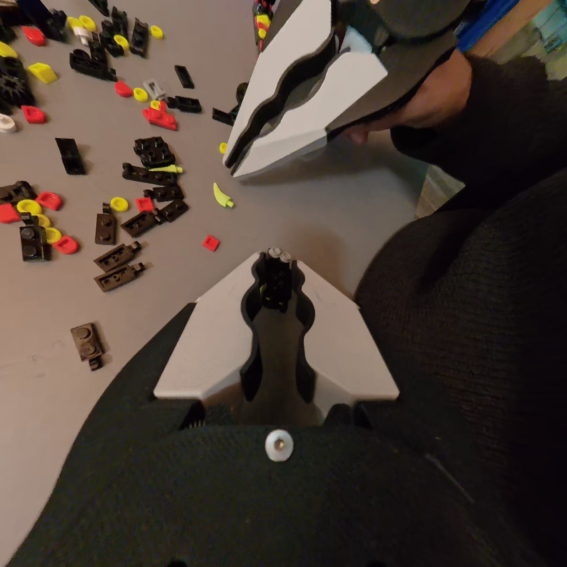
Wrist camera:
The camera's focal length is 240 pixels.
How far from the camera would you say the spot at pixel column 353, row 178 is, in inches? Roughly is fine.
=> Depth: 10 inches.
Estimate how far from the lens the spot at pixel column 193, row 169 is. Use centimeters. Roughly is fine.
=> Somewhere near 16 centimeters.
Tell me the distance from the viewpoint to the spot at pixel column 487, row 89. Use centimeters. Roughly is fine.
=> Its depth is about 19 centimeters.
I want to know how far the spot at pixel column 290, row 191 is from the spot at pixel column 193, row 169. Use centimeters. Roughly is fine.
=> I'd say 8 centimeters.
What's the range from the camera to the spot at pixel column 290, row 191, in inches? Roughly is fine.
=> Somewhere near 8 inches.
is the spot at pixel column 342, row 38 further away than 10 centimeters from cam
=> Yes
